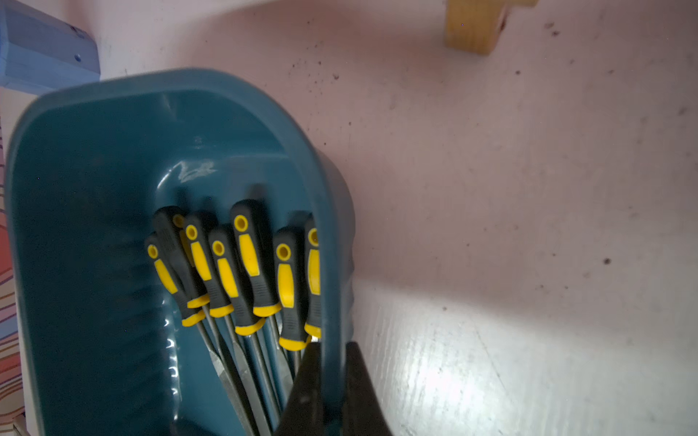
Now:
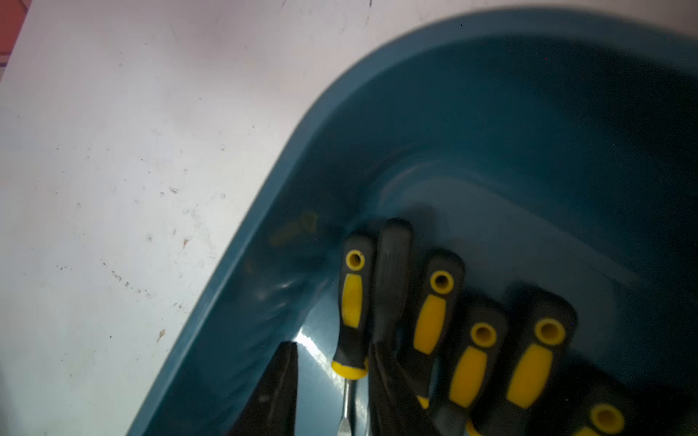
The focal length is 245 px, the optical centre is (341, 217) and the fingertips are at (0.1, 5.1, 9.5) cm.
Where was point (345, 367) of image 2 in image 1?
[189, 318]
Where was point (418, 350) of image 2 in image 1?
[206, 280]
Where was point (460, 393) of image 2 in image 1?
[231, 289]
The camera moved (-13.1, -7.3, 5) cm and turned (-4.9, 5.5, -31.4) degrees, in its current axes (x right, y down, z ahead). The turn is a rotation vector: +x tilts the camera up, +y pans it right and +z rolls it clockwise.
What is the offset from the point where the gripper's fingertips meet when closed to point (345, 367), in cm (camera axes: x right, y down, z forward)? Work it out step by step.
Match in image 1: (189, 318)
Lens distortion: small
Corrected for the turn = (189, 318) rotated by (4.9, -5.5, 31.4) degrees = (131, 197)
Parallax in x = 131 - 345 = -214 px
Pixels from centre = 131 - 341 = -210 px
Depth = (focal length · move right - pixels from centre · move ahead) / parallax = (245 · (-13.1) - (-210) · 5) / (-214) = (-3209.5 - (-1050)) / (-214) = -2159.5 / (-214) = 10.1 cm
Right of the camera ≈ 0.2 cm
Down from the camera ≈ 5.8 cm
Offset = (right, down, depth) - fingertips = (0.2, 5.8, 10.1) - (0.1, 5.1, 9.5) = (0.1, 0.7, 0.6) cm
Would the fingertips close on that exact spot? yes
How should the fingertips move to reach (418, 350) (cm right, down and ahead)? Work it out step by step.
Match in image 1: (206, 280)
Lens distortion: small
Corrected for the turn = (206, 280) rotated by (4.9, -5.5, 31.4) degrees = (167, 172)
Parallax in x = 167 - 418 = -251 px
Pixels from centre = 167 - 341 = -174 px
Depth = (focal length · move right - pixels from centre · move ahead) / parallax = (245 · (-13.1) - (-174) · 5) / (-251) = (-3209.5 - (-870)) / (-251) = -2339.5 / (-251) = 9.3 cm
Right of the camera ≈ 2.9 cm
Down from the camera ≈ 4.7 cm
Offset = (right, down, depth) - fingertips = (2.9, 4.7, 9.3) - (0.1, 5.1, 9.5) = (2.8, -0.4, -0.2) cm
Would the fingertips close on that exact spot? maybe
